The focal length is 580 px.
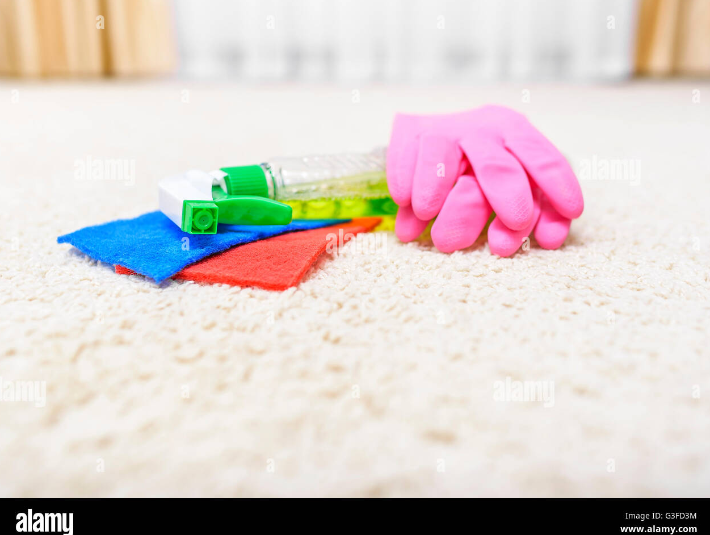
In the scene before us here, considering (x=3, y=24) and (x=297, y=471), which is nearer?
(x=297, y=471)

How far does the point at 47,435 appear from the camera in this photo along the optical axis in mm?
344

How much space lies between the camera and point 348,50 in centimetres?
265

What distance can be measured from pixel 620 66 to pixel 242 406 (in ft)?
9.27

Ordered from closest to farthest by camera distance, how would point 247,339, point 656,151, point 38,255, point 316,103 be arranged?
point 247,339
point 38,255
point 656,151
point 316,103

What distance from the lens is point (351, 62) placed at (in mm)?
2671

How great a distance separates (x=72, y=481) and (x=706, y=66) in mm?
3086

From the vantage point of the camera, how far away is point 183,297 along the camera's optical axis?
0.49 meters

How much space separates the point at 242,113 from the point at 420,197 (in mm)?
1225

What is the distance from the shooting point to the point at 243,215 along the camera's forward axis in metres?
0.58

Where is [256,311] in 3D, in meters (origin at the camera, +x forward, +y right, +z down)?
(0.47, -0.08, 0.04)

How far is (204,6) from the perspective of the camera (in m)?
2.57

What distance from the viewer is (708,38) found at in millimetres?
2594

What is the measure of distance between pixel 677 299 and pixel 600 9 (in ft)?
8.27

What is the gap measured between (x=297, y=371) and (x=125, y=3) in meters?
2.62

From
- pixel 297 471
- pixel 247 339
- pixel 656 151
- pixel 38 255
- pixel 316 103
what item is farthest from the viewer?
pixel 316 103

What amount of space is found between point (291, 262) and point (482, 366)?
0.20 meters

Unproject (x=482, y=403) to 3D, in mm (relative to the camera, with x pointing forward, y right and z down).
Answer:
(371, 81, 87)

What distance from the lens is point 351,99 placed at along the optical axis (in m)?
2.04

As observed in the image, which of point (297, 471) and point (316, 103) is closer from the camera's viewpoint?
point (297, 471)

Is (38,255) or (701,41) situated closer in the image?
(38,255)

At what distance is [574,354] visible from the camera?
418 millimetres

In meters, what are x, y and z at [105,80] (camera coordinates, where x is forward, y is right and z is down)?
(2.58, -1.10, -0.83)
